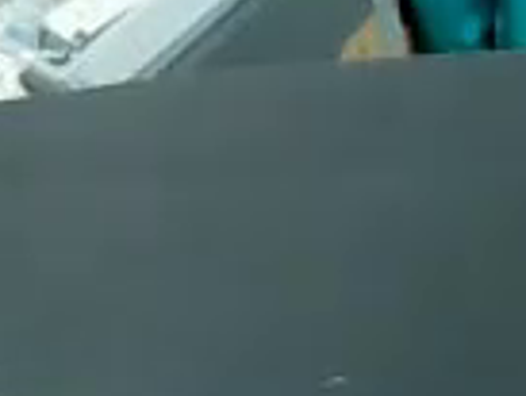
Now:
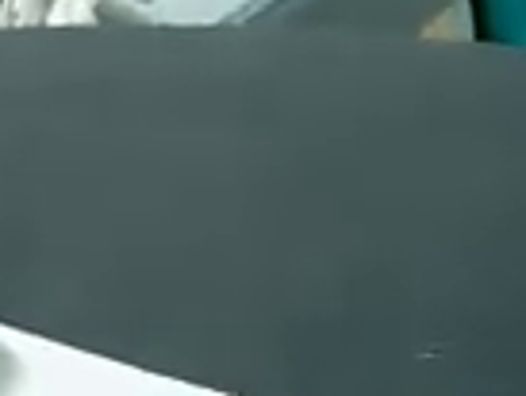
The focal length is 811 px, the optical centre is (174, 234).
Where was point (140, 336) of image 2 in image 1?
out of view
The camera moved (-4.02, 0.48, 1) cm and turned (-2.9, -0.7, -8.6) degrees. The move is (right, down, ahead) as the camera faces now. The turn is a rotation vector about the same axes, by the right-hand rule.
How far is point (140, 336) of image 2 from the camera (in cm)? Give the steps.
In image 1: out of view, so can't triangulate
Depth by eye: about 34.9 cm
